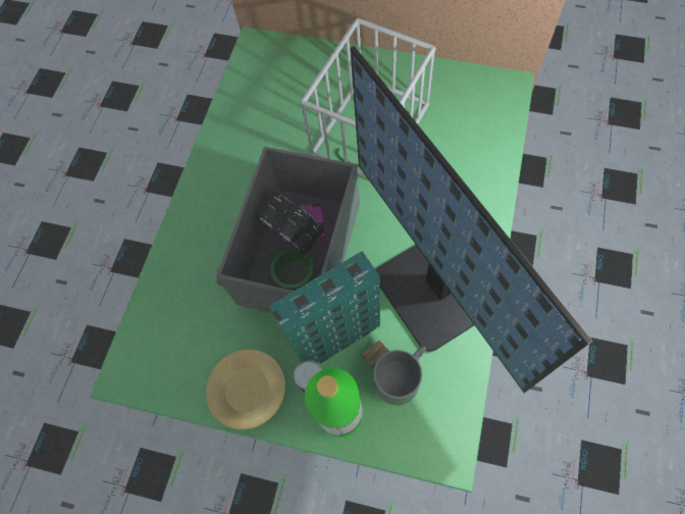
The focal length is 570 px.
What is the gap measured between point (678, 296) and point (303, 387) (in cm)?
167.4

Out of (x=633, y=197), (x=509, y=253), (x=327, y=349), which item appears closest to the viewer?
(x=509, y=253)

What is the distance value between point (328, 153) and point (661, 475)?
152.9cm

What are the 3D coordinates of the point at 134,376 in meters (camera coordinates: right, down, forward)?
(-0.431, 0.248, 1.199)

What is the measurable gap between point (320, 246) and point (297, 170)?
17.5 centimetres

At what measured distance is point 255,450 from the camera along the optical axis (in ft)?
6.425

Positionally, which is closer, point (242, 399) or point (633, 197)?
point (242, 399)

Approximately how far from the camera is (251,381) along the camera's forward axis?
1.174 metres

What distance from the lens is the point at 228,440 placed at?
6.489 ft

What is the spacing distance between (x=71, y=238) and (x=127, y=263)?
0.271 m

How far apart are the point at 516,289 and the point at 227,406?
65.1 centimetres

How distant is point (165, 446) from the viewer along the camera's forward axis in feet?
6.511

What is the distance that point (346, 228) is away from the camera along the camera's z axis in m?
1.207

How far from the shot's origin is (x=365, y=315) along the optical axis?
42.36 inches

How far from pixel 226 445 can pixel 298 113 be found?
1173 millimetres

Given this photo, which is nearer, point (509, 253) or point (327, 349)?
point (509, 253)

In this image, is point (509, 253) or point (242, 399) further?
point (242, 399)

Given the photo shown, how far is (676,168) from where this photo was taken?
227.6 centimetres

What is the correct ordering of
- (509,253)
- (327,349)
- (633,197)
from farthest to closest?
(633,197) > (327,349) > (509,253)

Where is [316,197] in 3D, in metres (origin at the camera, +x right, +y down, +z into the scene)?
(-0.060, -0.139, 1.335)

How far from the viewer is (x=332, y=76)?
4.837 feet

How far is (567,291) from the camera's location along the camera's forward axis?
2.104 meters

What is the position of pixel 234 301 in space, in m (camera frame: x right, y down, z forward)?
(-0.228, 0.094, 1.220)
